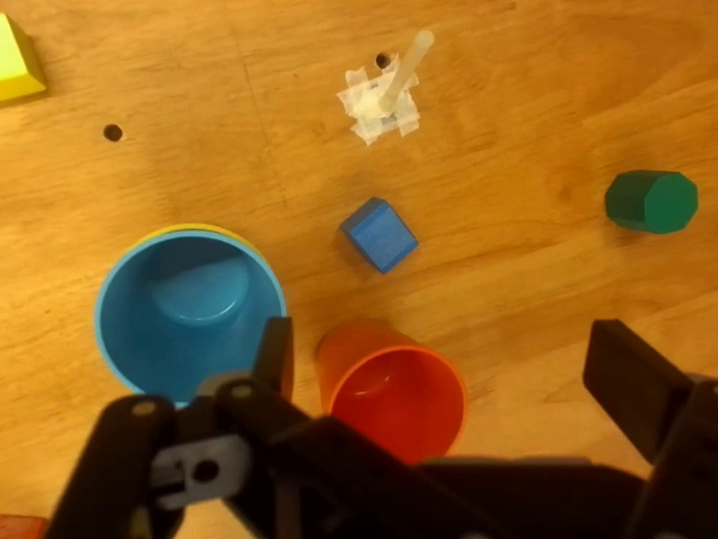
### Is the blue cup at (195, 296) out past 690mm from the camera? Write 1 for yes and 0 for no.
0

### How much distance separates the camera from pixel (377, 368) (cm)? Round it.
37cm

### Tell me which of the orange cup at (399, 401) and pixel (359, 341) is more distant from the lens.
the orange cup at (399, 401)

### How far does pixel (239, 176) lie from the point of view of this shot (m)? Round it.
0.32m

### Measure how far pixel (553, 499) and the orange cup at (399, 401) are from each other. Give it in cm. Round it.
27cm

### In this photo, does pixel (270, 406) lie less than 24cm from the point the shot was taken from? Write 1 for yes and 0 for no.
1

